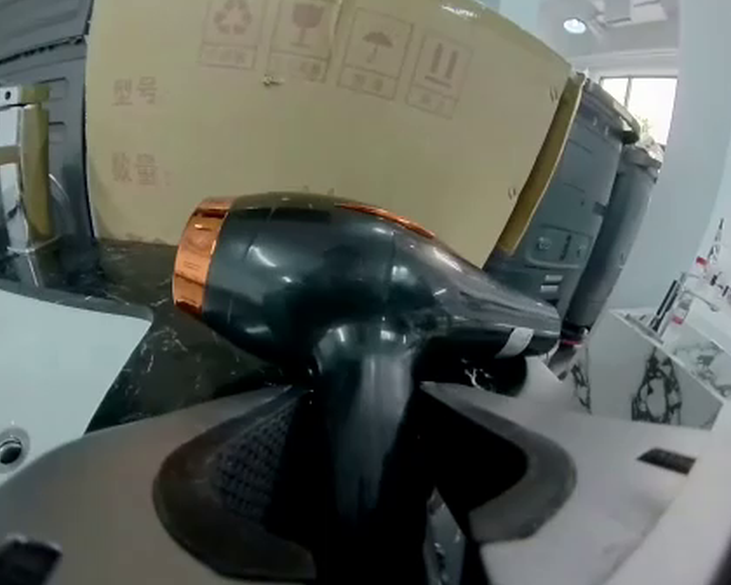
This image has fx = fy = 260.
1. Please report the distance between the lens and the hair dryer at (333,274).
Somewhere near 3.7 inches.
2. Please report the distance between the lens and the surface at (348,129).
Somewhere near 8.1 inches.
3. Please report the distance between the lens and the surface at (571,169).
Somewhere near 23.7 inches.
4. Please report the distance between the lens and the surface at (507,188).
Somewhere near 10.8 inches.
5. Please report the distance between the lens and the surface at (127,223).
Somewhere near 9.1 inches.
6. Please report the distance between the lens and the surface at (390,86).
Somewhere near 7.2 inches.
